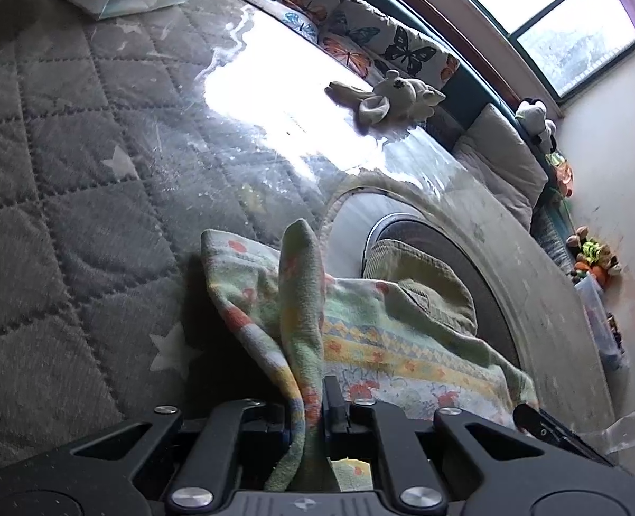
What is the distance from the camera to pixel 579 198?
2.038m

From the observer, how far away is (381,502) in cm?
5.7

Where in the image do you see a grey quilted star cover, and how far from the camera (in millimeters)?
[14, 181], 134 millimeters

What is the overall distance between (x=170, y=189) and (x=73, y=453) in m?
0.152

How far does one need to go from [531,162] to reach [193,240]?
2.087 metres

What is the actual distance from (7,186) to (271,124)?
0.197 m

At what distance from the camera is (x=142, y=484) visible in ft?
0.201

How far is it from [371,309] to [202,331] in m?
0.091

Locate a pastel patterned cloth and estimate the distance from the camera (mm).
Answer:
(389, 340), 203 mm

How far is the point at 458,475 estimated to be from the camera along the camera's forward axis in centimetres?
7.2

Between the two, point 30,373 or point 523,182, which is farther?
point 523,182

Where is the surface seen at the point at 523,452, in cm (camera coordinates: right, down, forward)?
(4.6, 4.2, 7.1)

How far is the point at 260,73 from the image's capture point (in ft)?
1.057

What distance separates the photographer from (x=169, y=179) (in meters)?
0.194

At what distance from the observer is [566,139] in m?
2.304

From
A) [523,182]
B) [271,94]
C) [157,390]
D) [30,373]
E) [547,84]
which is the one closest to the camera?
[30,373]

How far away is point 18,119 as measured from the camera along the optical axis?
0.148 meters

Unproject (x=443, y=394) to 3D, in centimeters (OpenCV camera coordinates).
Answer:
(7.2, 7.6, 20.6)

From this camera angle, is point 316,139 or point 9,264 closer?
point 9,264
